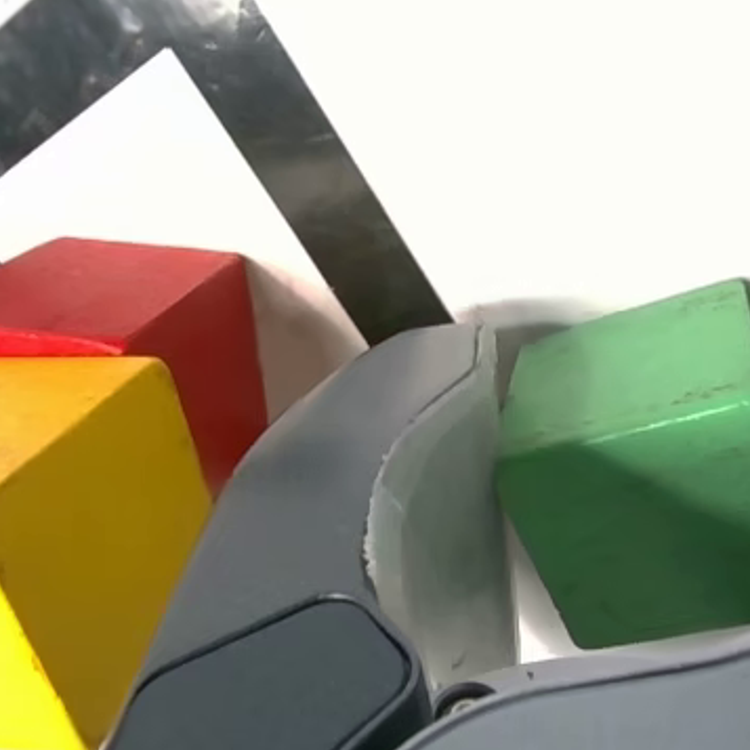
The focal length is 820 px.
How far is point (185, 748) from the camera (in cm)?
6.4
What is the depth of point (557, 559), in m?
0.120
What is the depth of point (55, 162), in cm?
15.1
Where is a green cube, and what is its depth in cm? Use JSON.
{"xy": [660, 465], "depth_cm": 10.9}
